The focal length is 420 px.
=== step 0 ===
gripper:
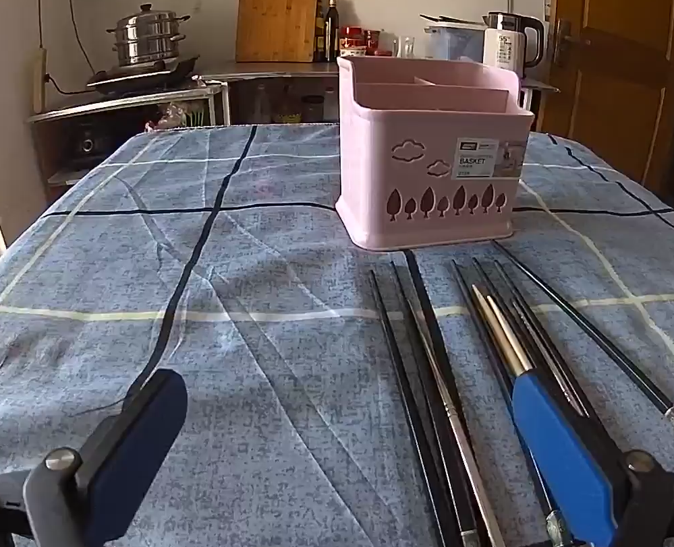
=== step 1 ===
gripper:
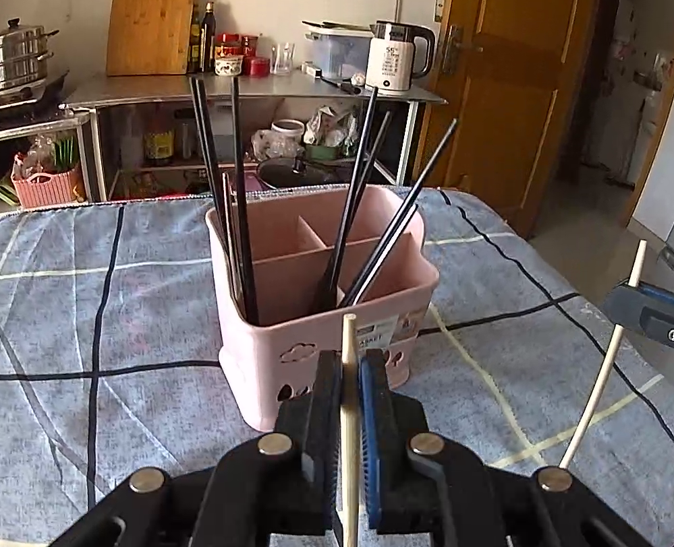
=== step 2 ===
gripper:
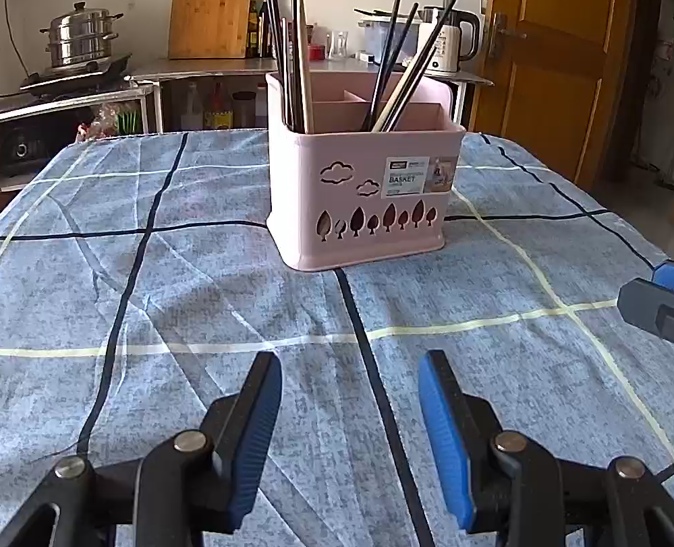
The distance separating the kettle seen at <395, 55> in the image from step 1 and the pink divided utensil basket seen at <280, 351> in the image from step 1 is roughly 115.4 centimeters.
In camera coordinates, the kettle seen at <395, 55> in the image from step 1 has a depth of 113.4 centimeters.
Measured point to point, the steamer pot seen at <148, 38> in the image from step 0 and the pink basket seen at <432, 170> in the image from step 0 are 130.0 centimeters apart.
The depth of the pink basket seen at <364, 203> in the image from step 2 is 31.2 centimeters.
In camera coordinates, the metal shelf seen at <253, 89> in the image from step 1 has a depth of 113.1 centimeters.
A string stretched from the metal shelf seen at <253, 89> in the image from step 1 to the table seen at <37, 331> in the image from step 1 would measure 101.2 centimeters.
